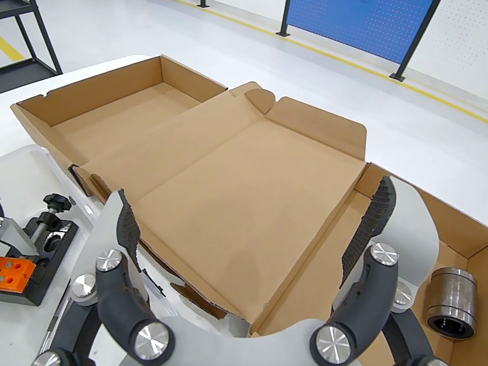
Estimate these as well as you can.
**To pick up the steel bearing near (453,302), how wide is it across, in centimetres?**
about 5.8 cm

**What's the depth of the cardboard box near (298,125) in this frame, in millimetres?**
about 443 mm

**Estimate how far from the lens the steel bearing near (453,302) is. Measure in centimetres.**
about 27.2 cm

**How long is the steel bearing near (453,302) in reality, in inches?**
about 3.3 in

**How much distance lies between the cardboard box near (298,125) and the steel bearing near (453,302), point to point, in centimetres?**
about 32.9 cm

